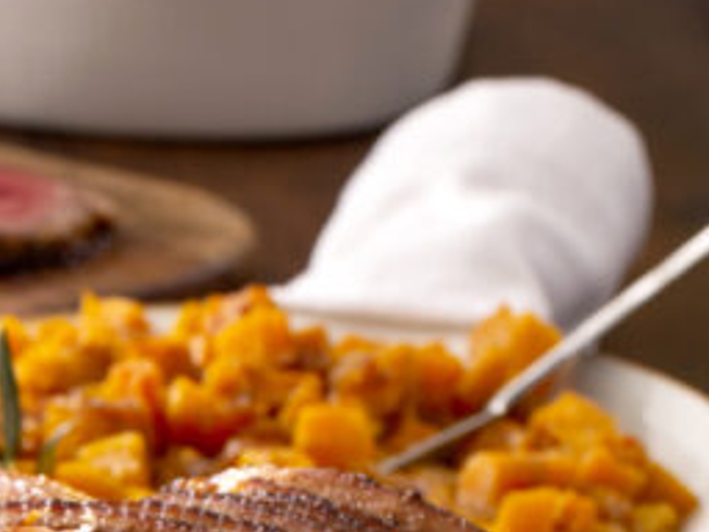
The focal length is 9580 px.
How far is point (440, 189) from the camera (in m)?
2.215
